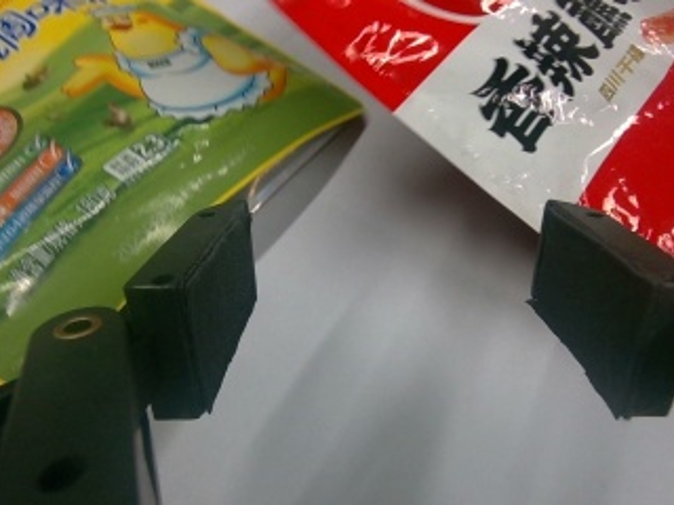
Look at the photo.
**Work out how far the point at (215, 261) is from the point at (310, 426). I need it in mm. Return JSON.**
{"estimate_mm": 57}

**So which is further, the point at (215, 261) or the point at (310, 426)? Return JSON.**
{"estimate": "point at (310, 426)"}

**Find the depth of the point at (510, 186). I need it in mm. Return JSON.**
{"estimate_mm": 125}

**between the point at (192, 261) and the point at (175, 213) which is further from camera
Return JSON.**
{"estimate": "point at (175, 213)"}

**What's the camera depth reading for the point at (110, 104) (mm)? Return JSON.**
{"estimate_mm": 145}

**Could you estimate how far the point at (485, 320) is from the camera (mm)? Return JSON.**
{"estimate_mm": 138}

